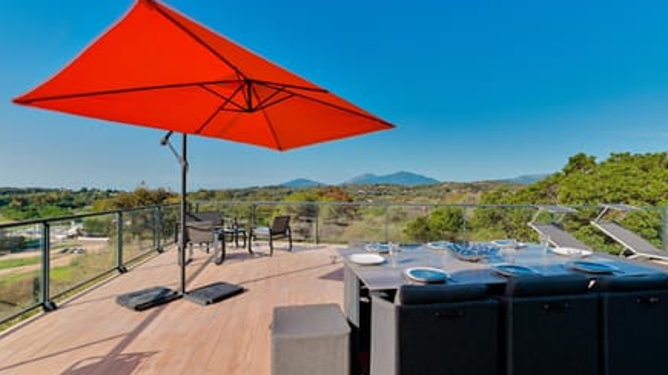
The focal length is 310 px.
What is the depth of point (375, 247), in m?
2.760
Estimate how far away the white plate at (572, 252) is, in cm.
268.0
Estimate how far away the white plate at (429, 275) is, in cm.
191.2
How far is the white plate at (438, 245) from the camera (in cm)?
293.8
